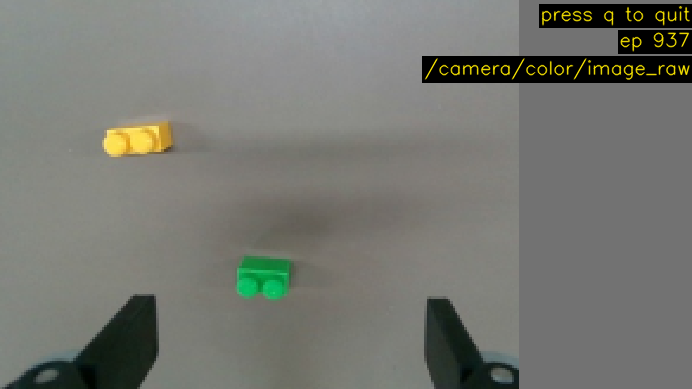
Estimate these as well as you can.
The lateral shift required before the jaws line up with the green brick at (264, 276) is 62 mm left.
